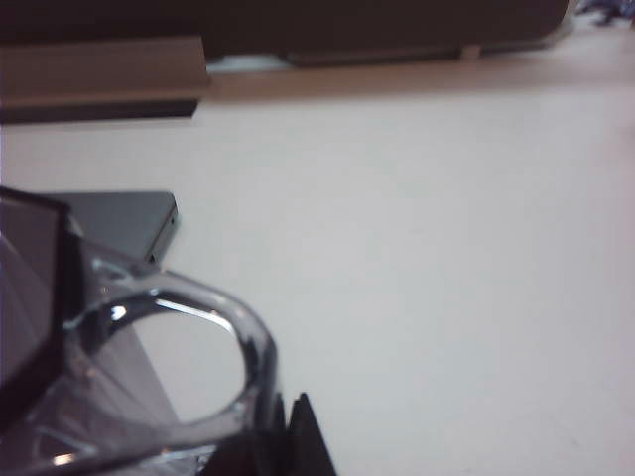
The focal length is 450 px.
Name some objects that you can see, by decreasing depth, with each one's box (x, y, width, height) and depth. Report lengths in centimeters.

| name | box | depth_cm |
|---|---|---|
| black monitor | [0, 0, 569, 58] | 51.7 |
| gray laptop | [43, 191, 135, 231] | 29.0 |

